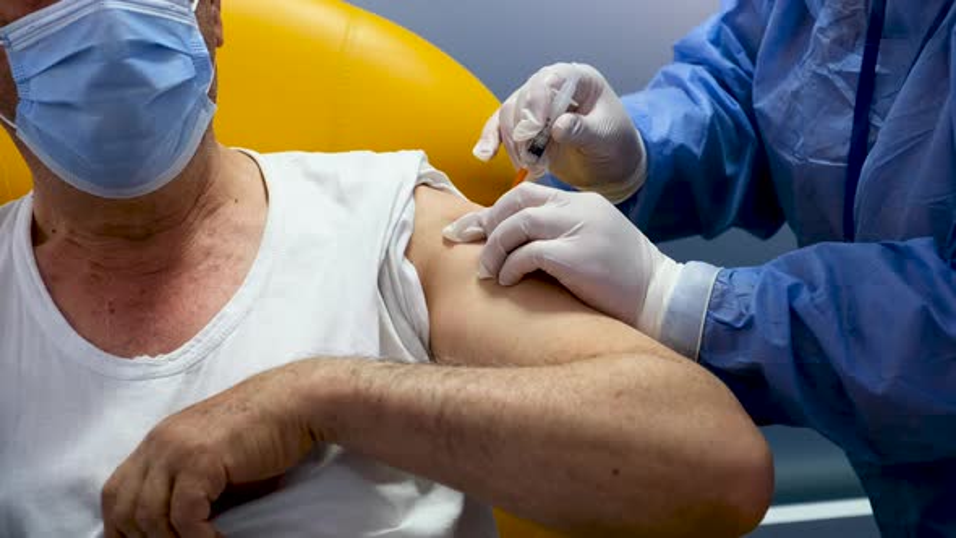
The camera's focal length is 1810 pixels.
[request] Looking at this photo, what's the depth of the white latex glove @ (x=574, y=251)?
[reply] 135.3 cm
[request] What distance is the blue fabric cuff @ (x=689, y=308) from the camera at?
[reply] 142.4 cm
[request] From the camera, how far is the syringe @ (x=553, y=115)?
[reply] 154.7 cm
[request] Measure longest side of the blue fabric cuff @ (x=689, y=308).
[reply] 7.3 cm
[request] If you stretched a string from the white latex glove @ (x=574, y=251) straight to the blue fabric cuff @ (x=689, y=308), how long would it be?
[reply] 12.7 cm
